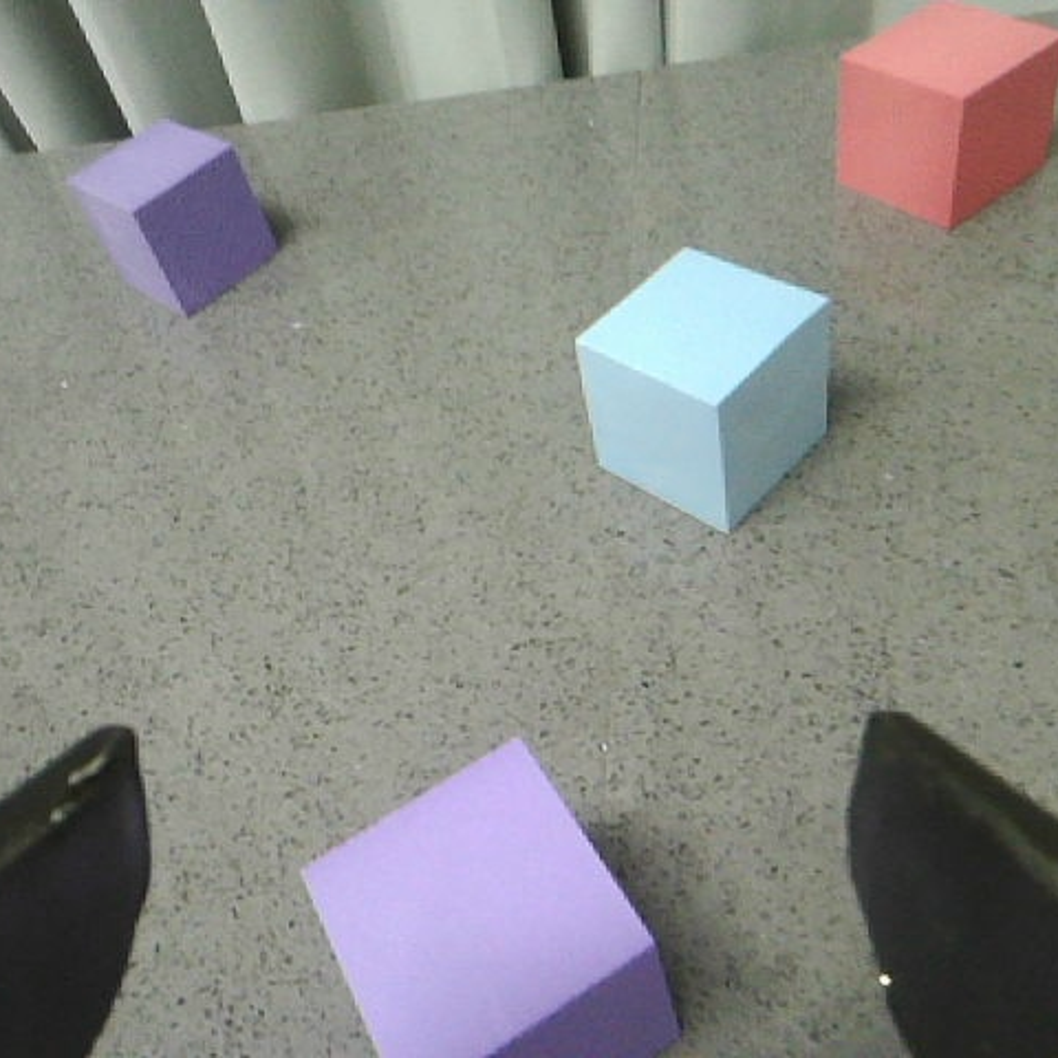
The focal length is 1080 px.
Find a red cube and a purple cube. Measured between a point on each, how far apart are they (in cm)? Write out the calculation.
Red cube: at (944, 111), depth ≈ 42.5 cm
Purple cube: at (492, 929), depth ≈ 23.7 cm
Offset across the image ≈ 30.1 cm
Depth offset = 42.5 − 23.7 = 18.8 cm
Total distance = √(offset across the image² + depth offset²) = √(30.1² + 18.8²) = 35.5 cm
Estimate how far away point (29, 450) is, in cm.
48.3
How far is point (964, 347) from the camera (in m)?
0.41
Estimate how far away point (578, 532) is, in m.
0.39
